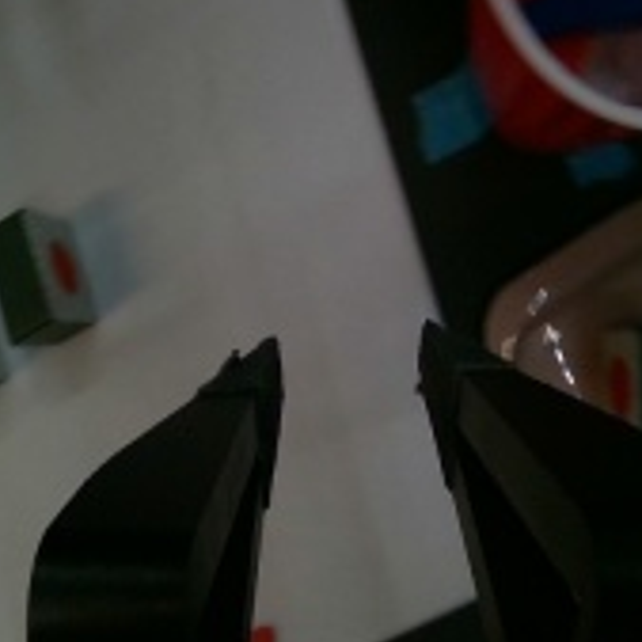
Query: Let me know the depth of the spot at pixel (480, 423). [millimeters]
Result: 107
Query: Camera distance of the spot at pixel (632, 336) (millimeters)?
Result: 212
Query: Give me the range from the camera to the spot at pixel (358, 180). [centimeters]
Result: 25.4
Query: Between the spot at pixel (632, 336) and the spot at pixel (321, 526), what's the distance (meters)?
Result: 0.133
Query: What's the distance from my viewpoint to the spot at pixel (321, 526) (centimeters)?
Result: 25.2
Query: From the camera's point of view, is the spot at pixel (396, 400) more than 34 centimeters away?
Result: No
